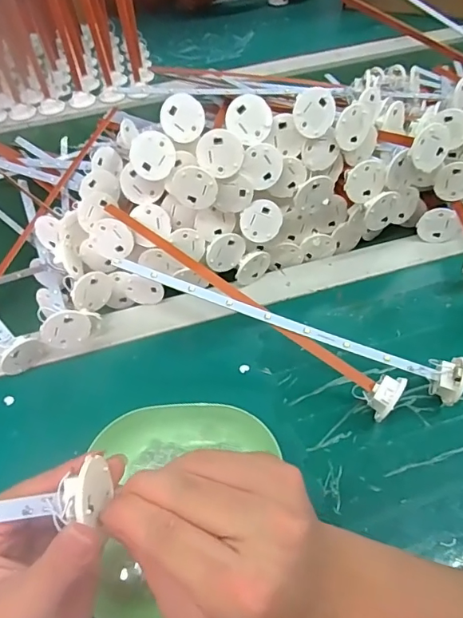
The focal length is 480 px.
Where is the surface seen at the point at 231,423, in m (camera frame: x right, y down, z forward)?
(0.000, 0.085, 0.354)

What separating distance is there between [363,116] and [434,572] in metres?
0.35

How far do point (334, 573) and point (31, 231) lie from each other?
0.41 metres

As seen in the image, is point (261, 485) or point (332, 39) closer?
point (261, 485)

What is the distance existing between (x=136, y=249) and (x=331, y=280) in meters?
0.19

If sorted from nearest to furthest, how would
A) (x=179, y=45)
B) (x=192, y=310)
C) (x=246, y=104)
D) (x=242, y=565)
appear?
(x=242, y=565)
(x=246, y=104)
(x=192, y=310)
(x=179, y=45)

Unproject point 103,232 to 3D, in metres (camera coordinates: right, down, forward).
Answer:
(-0.113, -0.067, 0.421)

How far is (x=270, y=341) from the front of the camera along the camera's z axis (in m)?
0.42

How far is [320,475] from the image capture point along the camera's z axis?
1.156 ft

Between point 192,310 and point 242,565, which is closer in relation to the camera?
point 242,565

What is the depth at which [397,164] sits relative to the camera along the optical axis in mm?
417

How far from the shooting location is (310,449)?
14.36 inches

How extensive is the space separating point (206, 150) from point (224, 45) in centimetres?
51.5

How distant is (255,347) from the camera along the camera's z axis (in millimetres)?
419

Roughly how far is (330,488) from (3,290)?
1.189 feet

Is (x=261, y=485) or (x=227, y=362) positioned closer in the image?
(x=261, y=485)

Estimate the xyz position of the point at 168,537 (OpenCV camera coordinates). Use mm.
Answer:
(-25, 93, 193)

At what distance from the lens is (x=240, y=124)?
39.2 centimetres

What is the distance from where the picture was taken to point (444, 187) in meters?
0.47

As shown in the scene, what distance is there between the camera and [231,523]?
0.632ft

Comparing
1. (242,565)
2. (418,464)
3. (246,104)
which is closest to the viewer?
(242,565)

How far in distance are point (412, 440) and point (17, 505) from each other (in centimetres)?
27.6

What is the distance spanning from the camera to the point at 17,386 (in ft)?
1.36
